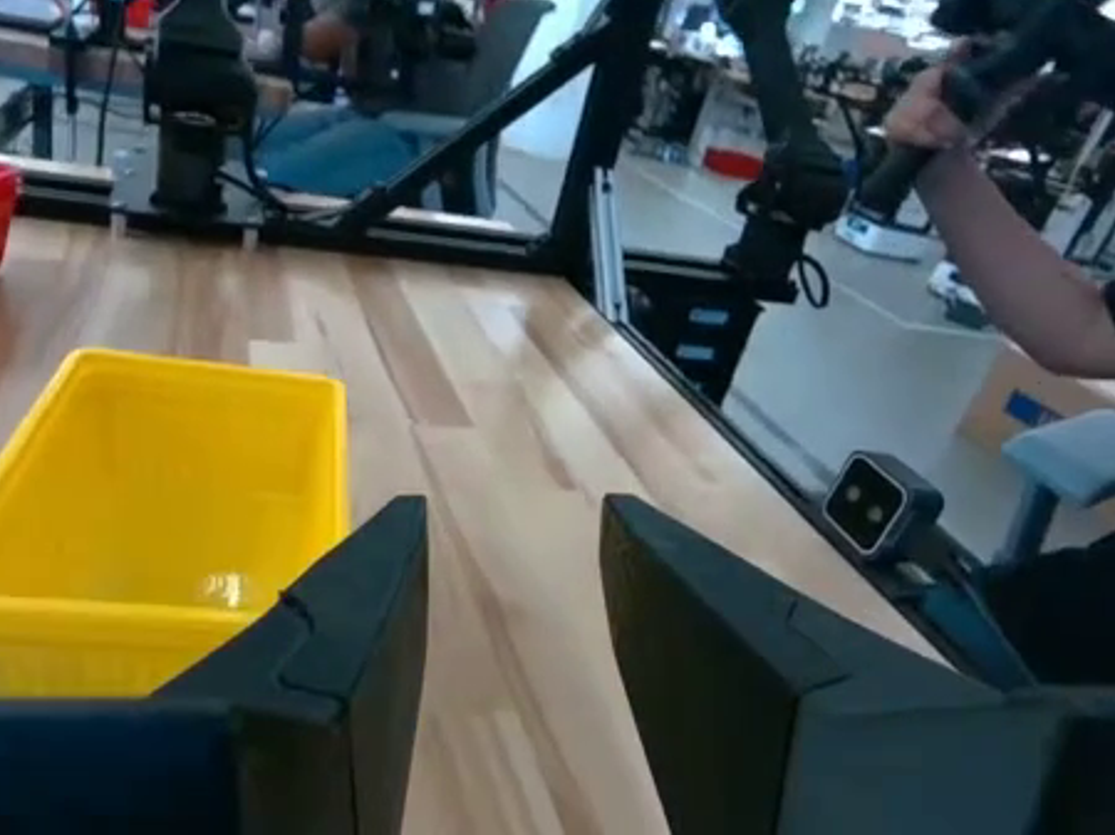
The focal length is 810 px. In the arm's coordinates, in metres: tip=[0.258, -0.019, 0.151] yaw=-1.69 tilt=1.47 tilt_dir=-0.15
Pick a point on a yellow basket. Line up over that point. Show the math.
Yellow basket: pixel (137, 526)
Where the gripper would land: below the picture
Error right in the picture ≈ -0.112 m
Error up in the picture ≈ 0.188 m
Picture right, in the arm's axes = (cos(yaw), sin(yaw)) = (cos(-1.69), sin(-1.69)) = (-0.119, -0.993)
Picture up, in the arm's axes = (-sin(yaw), cos(yaw)) = (0.993, -0.119)
Move = error right · picture right + error up · picture up = -0.112 · (-0.119, -0.993) + 0.188 · (0.993, -0.119) = (0.200, 0.089) m
New position = tip + move = (0.258, -0.019) + (0.200, 0.089) = (0.458, 0.070) m
Length of the move = √(0.200² + 0.089²) = 0.219 m
Lined up already (within 0.02 m)? 0.219 ≥ 0.02, so no
